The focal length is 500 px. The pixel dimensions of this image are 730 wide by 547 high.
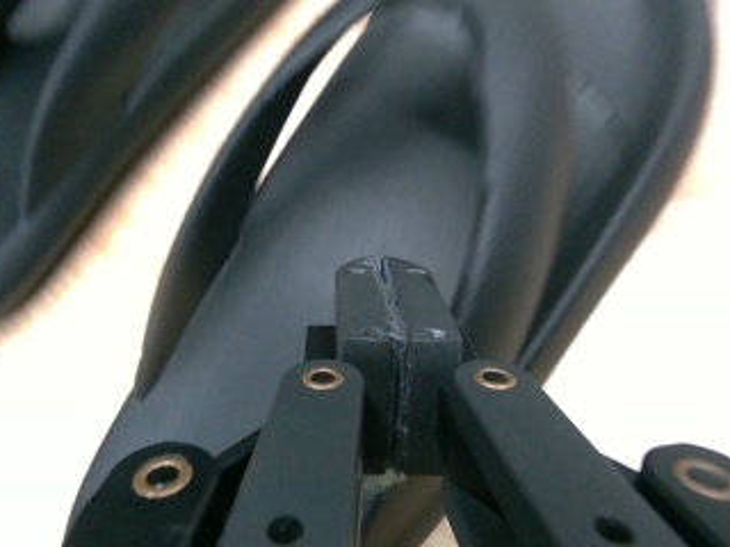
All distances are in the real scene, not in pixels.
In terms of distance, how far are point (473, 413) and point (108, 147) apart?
0.183 metres

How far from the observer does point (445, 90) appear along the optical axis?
0.167 metres

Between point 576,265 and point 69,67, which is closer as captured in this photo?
point 576,265

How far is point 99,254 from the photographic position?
20.2 cm

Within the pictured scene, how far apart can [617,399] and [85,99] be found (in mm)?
201

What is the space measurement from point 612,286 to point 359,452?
0.114 metres

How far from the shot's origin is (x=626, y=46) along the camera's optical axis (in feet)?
0.539

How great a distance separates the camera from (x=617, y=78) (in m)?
0.160

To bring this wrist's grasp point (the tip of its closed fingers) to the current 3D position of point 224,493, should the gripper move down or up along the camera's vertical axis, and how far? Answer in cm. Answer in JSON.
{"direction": "down", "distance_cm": 2.0}

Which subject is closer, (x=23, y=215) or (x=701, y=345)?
(x=701, y=345)

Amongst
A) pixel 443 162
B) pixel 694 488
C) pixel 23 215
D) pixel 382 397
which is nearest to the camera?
pixel 694 488

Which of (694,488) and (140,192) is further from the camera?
(140,192)

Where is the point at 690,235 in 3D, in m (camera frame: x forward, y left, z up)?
(0.150, -0.095, 0.011)

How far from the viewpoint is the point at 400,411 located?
8.2 centimetres

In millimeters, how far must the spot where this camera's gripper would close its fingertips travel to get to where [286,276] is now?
59

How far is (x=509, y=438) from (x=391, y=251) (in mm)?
98

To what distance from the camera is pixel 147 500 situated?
5.3cm

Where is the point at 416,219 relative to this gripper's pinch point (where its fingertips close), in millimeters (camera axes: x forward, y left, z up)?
(42, -13, 23)

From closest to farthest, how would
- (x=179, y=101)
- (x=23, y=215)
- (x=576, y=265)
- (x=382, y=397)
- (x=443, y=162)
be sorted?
(x=382, y=397)
(x=576, y=265)
(x=443, y=162)
(x=23, y=215)
(x=179, y=101)

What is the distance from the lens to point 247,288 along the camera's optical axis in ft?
0.551

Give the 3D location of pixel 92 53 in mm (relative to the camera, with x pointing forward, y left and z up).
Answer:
(168, 96, 77)

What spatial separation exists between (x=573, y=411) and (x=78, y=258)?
0.643 ft

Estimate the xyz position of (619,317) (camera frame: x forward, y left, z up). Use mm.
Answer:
(147, -73, -13)

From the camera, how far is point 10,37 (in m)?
0.212

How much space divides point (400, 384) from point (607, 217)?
0.281 feet

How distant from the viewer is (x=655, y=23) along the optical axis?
0.532 feet

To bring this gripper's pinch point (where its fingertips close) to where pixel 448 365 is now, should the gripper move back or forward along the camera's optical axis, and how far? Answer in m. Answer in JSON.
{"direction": "back", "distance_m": 0.034}
